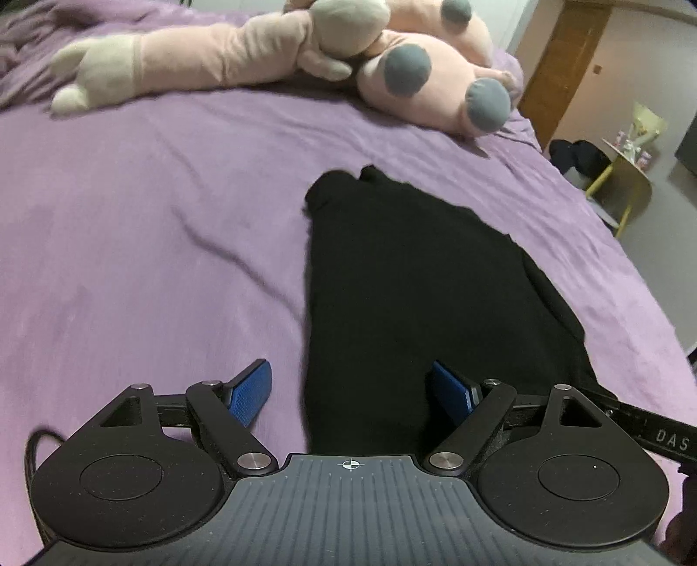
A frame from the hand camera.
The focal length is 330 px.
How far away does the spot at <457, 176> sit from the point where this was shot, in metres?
around 0.413 metres
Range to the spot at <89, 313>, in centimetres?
around 14.7 centimetres
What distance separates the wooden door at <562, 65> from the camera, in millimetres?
around 2161 millimetres
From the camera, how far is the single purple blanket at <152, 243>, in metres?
around 0.200 metres
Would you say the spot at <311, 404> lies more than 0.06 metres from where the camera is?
yes
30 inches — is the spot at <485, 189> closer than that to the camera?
yes
